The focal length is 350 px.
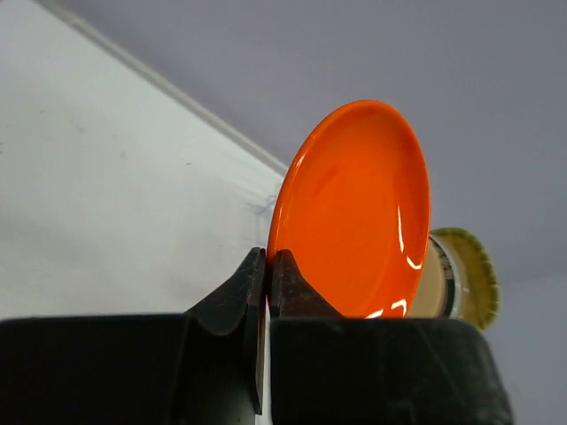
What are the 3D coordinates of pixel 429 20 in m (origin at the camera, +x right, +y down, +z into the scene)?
(0.178, -0.245, 0.427)

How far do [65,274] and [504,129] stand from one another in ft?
2.075

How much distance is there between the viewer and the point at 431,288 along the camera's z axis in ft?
1.428

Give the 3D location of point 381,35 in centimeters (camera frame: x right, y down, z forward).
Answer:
(12.4, -23.6, 44.6)

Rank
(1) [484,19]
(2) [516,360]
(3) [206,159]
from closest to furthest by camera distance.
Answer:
(1) [484,19]
(3) [206,159]
(2) [516,360]

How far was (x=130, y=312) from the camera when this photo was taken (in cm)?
36.0

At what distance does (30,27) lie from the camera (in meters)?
0.418

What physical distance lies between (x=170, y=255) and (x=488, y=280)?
422 mm

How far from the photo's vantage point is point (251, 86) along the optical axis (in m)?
0.519

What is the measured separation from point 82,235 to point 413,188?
12.78 inches

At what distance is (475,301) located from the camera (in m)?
0.469

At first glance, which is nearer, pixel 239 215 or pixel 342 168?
pixel 342 168

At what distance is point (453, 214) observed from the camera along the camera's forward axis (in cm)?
73.0

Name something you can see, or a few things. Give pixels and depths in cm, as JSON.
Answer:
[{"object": "plate", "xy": [355, 212], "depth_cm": 20.6}]

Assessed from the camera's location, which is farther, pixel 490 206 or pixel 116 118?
pixel 490 206

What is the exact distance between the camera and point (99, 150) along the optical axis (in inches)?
16.20

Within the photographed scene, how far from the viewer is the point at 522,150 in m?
0.577

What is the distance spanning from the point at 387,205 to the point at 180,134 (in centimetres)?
38.4
